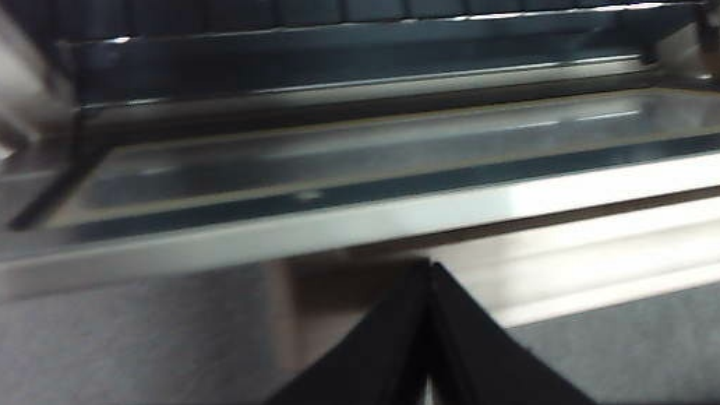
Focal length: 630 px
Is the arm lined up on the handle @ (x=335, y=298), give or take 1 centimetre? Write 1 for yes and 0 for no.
0
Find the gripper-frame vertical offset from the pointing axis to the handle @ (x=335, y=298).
2.4 centimetres down
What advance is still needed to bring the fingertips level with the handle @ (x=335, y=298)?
Roughly 4.0 centimetres
